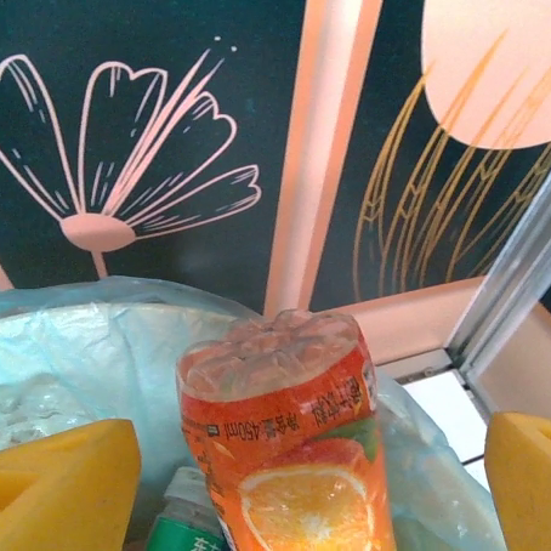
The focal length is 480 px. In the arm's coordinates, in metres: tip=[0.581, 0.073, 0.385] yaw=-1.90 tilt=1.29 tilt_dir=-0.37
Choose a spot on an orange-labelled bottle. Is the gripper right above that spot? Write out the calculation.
Orange-labelled bottle: pixel (276, 393)
Where the gripper would land: (282, 540)
Error right in the picture ≈ -0.006 m
Error up in the picture ≈ 0.027 m
Picture right, in the arm's axes = (cos(yaw), sin(yaw)) = (cos(-1.90), sin(-1.90)) = (-0.323, -0.946)
Picture up, in the arm's axes = (-sin(yaw), cos(yaw)) = (0.946, -0.323)
Move = error right × picture right + error up × picture up = -0.006 × (-0.323, -0.946) + 0.027 × (0.946, -0.323) = (0.027, -0.003) m
New position = tip + move = (0.581, 0.073) + (0.027, -0.003) = (0.608, 0.070) m
Length of the move = √(0.027² + (-0.003)²) = 0.027 m
Lined up (within 0.02 m)? 0.027 ≥ 0.02, so no
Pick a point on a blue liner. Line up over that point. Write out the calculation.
Blue liner: pixel (57, 333)
Where the gripper would land: (282, 540)
Error right in the picture ≈ -0.092 m
Error up in the picture ≈ 0.076 m
Picture right, in the arm's axes = (cos(yaw), sin(yaw)) = (cos(-1.90), sin(-1.90)) = (-0.323, -0.946)
Picture up, in the arm's axes = (-sin(yaw), cos(yaw)) = (0.946, -0.323)
Move = error right × picture right + error up × picture up = -0.092 × (-0.323, -0.946) + 0.076 × (0.946, -0.323) = (0.102, 0.062) m
New position = tip + move = (0.581, 0.073) + (0.102, 0.062) = (0.683, 0.135) m
Length of the move = √(0.102² + 0.062²) = 0.119 m
Lined up already (within 0.02 m)? 0.119 ≥ 0.02, so no
